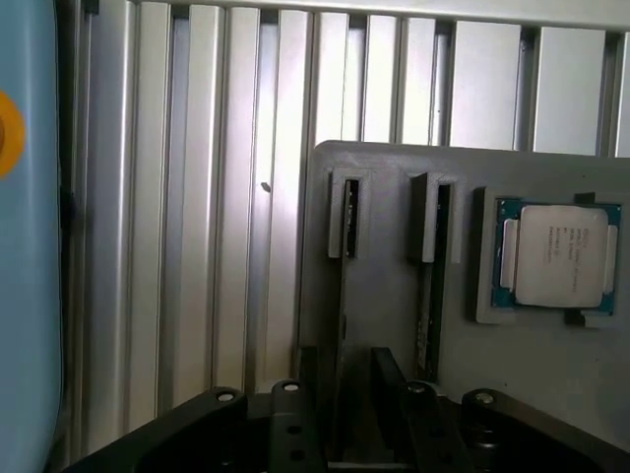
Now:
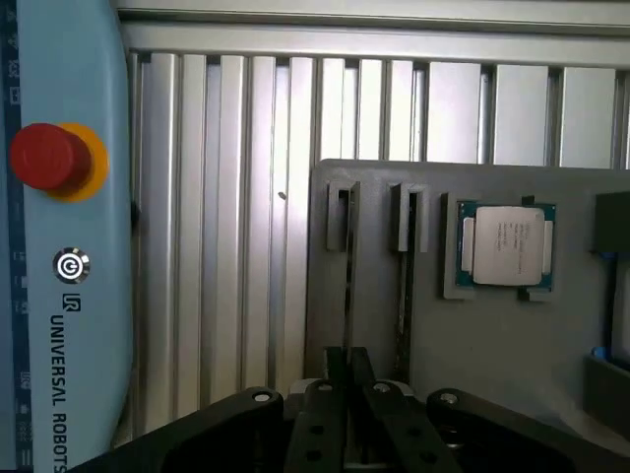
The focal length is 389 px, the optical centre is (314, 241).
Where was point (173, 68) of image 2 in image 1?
[128, 18]
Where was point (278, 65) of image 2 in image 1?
[263, 21]
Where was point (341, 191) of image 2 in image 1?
[348, 181]
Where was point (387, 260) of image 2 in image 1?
[404, 272]
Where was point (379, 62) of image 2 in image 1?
[392, 19]
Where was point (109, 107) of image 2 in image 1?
[24, 53]
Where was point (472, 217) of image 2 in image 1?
[516, 219]
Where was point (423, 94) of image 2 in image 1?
[446, 62]
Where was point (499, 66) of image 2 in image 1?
[544, 29]
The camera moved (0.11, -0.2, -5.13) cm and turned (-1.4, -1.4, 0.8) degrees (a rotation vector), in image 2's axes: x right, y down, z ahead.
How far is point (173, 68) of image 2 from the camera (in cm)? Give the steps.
Match in image 1: (128, 18)
Lens distortion: small
Without the rotation = (128, 18) rotated by (1.4, 1.4, -0.8) degrees = (134, 10)
Parallax in y = 10 - 68 = -58 px
Pixels from centre = 10 - 241 = -231 px
Depth = (focal length * move down - pixels from centre * move ahead) / parallax = (389 * (-0.2) - (-231) * (-5.13)) / (-58) = (-77.8 - 1185.03) / (-58) = -1262.83 / (-58) = 21.8 cm
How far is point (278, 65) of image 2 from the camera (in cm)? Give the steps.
Match in image 1: (263, 21)
Lens distortion: small
Without the rotation = (263, 21) rotated by (1.4, 1.4, -0.8) degrees = (269, 10)
Parallax in y = 10 - 65 = -55 px
Pixels from centre = 10 - 241 = -231 px
Depth = (focal length * move down - pixels from centre * move ahead) / parallax = (389 * (-0.2) - (-231) * (-5.13)) / (-55) = (-77.8 - 1185.03) / (-55) = -1262.83 / (-55) = 23.0 cm
